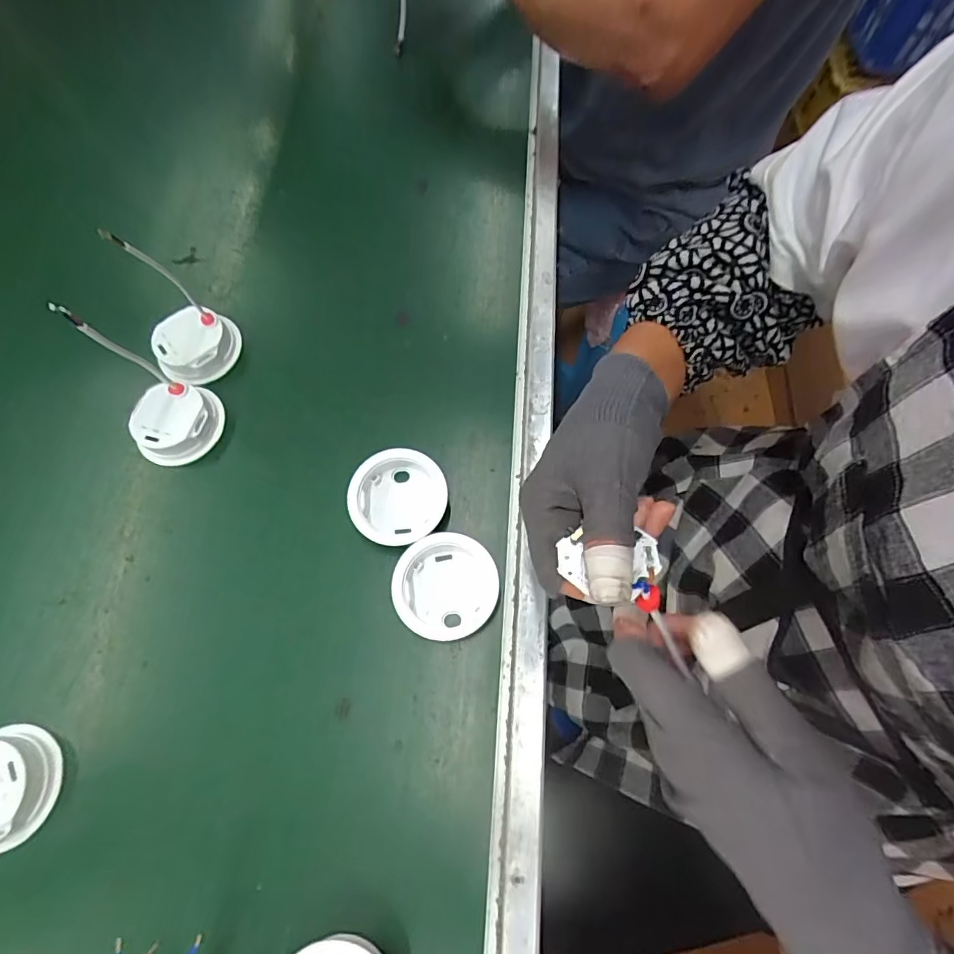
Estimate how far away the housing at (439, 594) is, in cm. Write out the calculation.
Edge pixels: (445, 532), (445, 642)
Physical size ≈ 7.9 cm
Size in pixels = 642 - 532 = 110 px
Focal length ≈ 500 px
Distance = focal length * physical size / size in pixels = 500 * 7.9 / 110 = 35.9 cm
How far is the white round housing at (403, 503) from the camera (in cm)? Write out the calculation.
Edge pixels: (346, 497), (448, 497)
Physical size ≈ 7.7 cm
Size in pixels = 448 - 346 = 102 px
Distance = focal length * physical size / size in pixels = 500 * 7.7 / 102 = 37.7 cm
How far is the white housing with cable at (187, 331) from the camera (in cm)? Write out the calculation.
Edge pixels: (98, 233), (241, 349)
Physical size ≈ 14.8 cm
Size in pixels = sqrt((241 - 98)^2 + (349 - 233)^2) = 184 px
Distance = focal length * physical size / size in pixels = 500 * 14.8 / 184 = 40.2 cm
